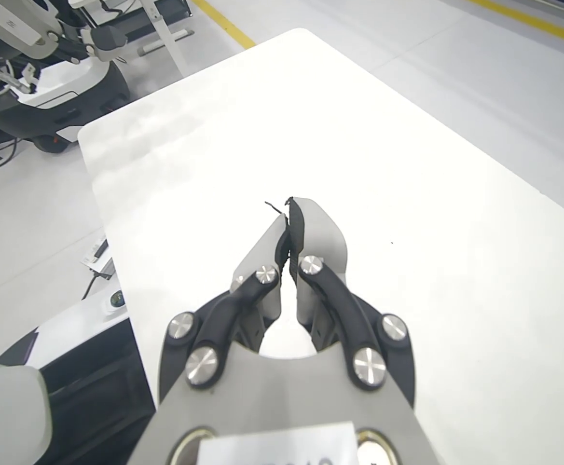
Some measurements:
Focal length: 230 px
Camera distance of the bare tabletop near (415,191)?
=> About 0.320 m
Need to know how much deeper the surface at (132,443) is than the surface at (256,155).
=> About 0.223 m
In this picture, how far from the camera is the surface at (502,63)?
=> About 1.133 m
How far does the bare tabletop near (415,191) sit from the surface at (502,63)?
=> About 1.646 m
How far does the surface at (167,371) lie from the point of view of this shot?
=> About 0.066 m
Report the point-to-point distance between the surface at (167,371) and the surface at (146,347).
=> About 0.292 m
